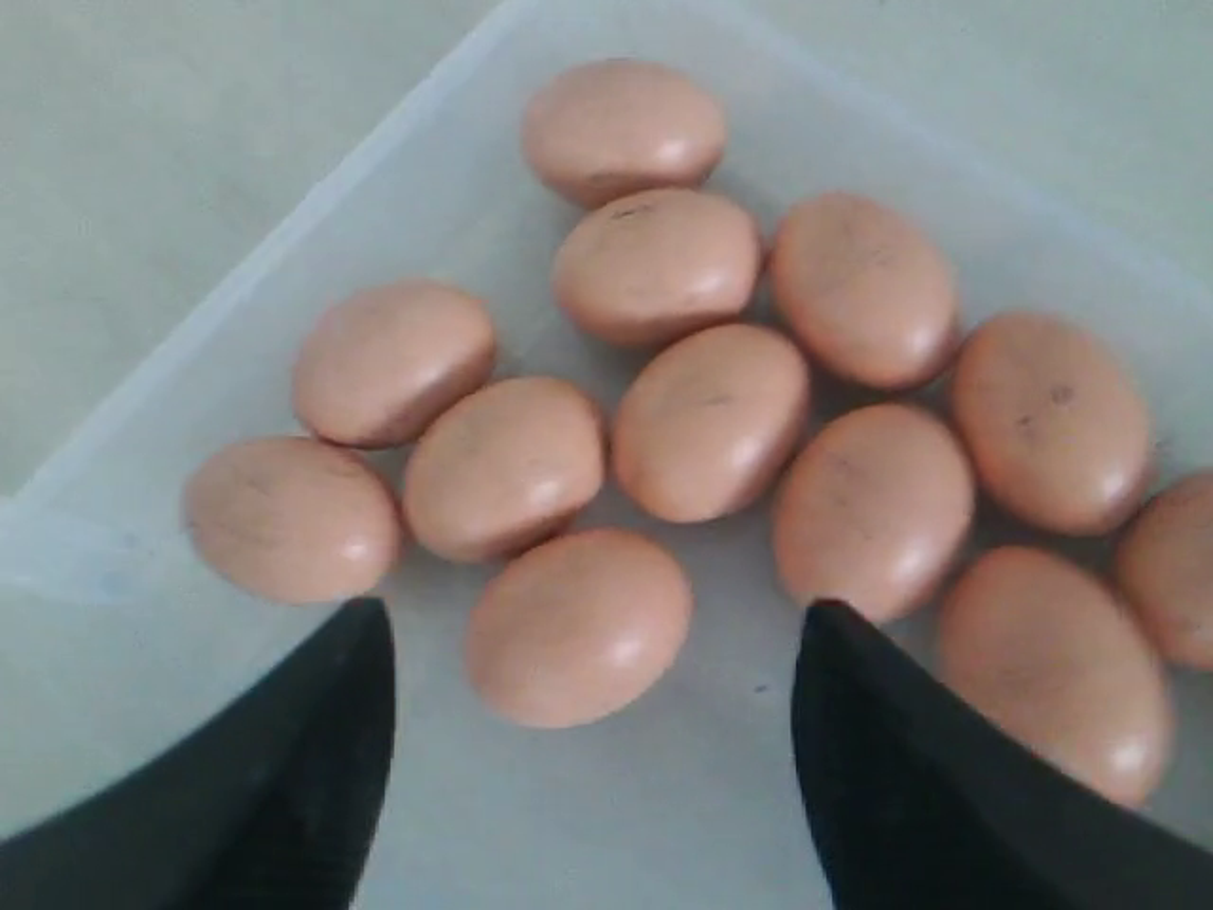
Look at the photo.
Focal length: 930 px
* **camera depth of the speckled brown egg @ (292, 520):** 9.0 in
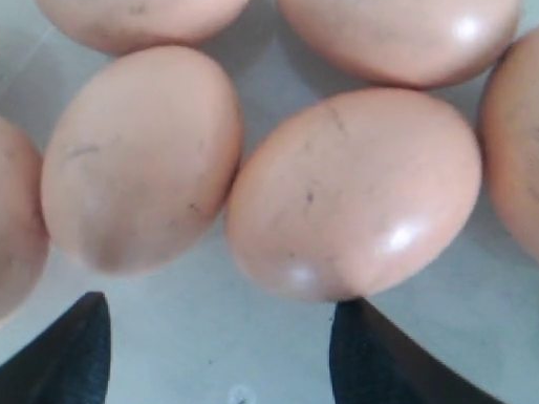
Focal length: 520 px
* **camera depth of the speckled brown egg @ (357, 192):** 3.9 in
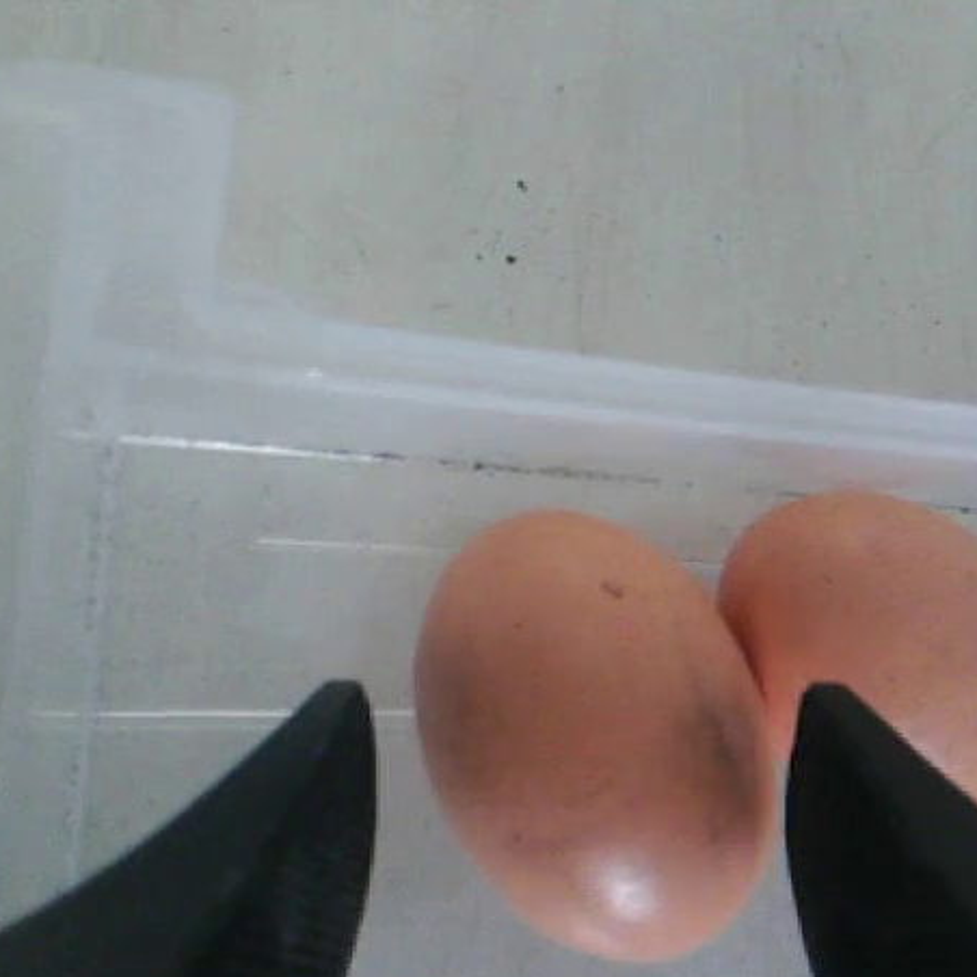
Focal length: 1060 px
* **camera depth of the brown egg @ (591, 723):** 4.5 in
